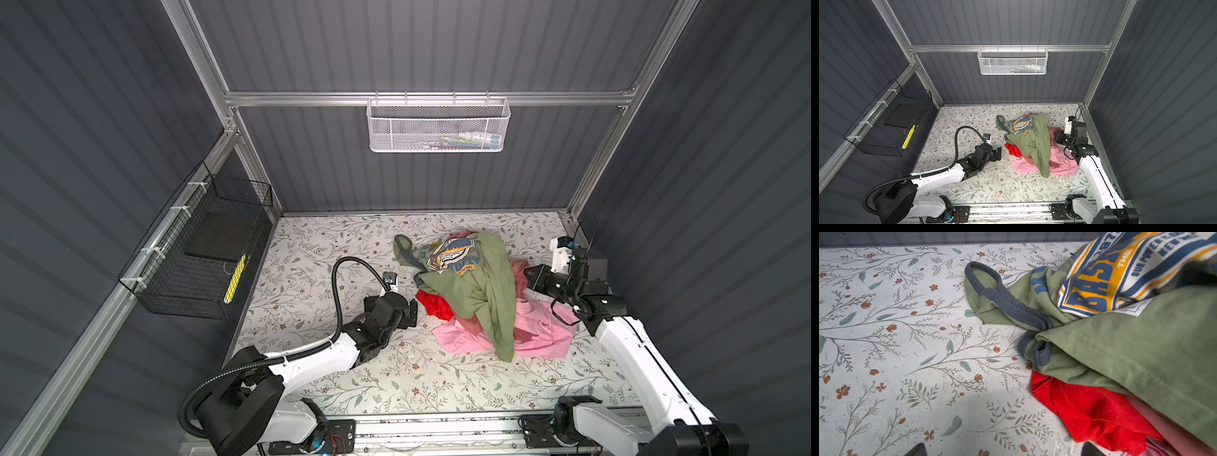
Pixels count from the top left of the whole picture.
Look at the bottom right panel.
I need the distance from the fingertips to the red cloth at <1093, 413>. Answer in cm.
14
